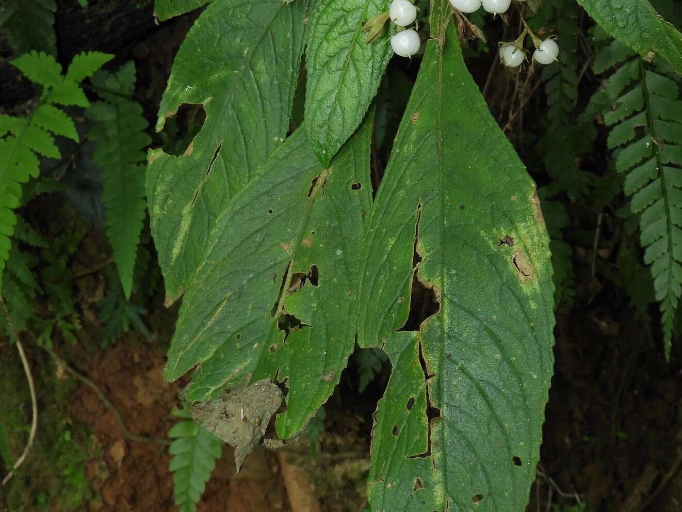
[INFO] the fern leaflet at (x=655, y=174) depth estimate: 319 millimeters.
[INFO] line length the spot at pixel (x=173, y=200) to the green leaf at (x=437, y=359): 98 millimeters.
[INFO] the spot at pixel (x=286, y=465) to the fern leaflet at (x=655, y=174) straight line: 242 millimeters.
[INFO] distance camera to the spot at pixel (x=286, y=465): 471 millimeters.
